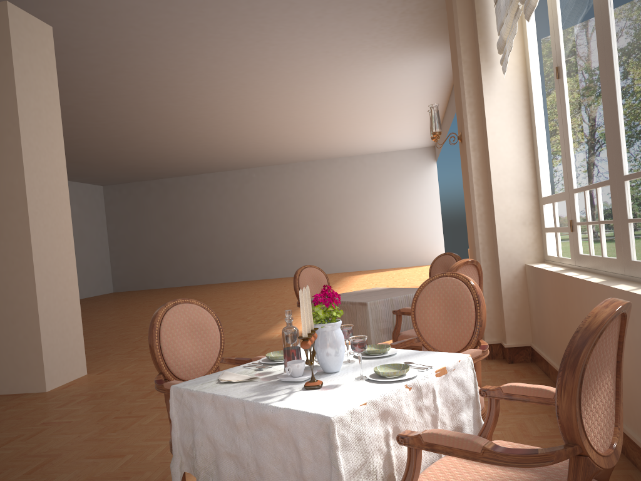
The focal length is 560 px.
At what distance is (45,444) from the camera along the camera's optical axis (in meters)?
3.59

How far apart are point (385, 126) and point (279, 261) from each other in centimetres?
710

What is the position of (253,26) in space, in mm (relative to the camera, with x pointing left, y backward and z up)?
(873, -7201, 2861)

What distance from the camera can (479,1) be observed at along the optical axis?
4.49 metres

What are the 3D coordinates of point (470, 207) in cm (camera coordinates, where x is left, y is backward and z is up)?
(-131, -484, 35)

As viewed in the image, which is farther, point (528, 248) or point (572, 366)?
point (528, 248)

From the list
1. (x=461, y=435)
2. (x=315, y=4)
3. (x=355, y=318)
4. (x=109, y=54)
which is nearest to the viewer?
(x=461, y=435)

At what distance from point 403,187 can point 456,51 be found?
14.3 m

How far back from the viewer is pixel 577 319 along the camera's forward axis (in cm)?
316

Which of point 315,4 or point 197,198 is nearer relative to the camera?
point 315,4

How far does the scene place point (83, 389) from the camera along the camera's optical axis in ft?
16.7

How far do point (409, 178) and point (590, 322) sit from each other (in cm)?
1805

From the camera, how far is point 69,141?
12.8m

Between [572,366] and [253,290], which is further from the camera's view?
[253,290]

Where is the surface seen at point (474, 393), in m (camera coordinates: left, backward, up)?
(-0.56, -2.00, -0.53)

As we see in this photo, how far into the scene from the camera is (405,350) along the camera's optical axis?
2.19 meters

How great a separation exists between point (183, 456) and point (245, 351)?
4.31m

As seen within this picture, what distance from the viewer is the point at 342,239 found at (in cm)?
1941

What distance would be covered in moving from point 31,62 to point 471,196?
4340 millimetres

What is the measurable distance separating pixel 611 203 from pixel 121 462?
303 cm

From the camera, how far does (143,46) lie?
24.7 ft

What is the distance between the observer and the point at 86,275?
19.2m

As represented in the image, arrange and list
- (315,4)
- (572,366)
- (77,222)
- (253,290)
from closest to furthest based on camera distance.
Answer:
(572,366) < (315,4) < (253,290) < (77,222)
